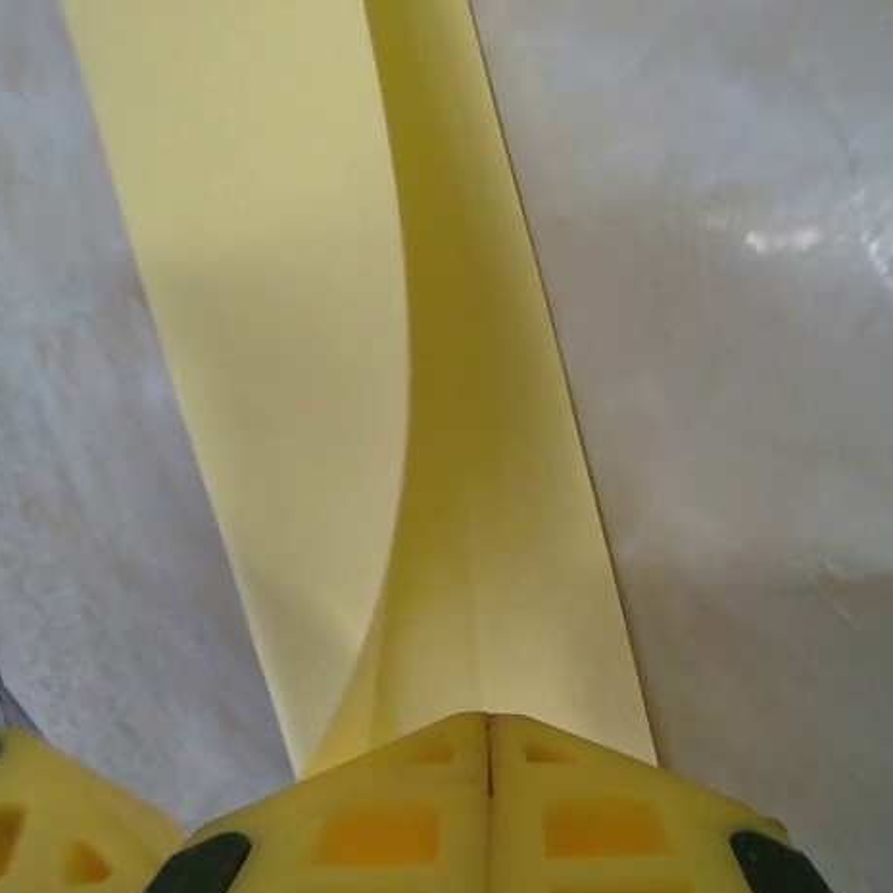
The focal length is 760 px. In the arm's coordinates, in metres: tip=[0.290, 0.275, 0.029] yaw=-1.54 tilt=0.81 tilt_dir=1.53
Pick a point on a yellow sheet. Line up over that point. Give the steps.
Yellow sheet: pixel (308, 154)
Going straight down, the gripper lands at: (574, 691)
Gap right in the image ≈ -0.053 m
Gap up in the image ≈ 0.070 m
Image right, in the arm's axes = (cos(yaw), sin(yaw)) = (cos(-1.54), sin(-1.54)) = (0.031, -1.000)
Image up, in the arm's axes = (-sin(yaw), cos(yaw)) = (1.000, 0.031)
Move = gap right × image right + gap up × image up = -0.053 × (0.031, -1.000) + 0.070 × (1.000, 0.031) = (0.068, 0.055) m
Target = tip + move = (0.290, 0.275) + (0.068, 0.055) = (0.358, 0.330) m
Length of the move = √(0.068² + 0.055²) = 0.087 m
Lined up before moving (within 0.02 m)? 0.087 ≥ 0.02, so no
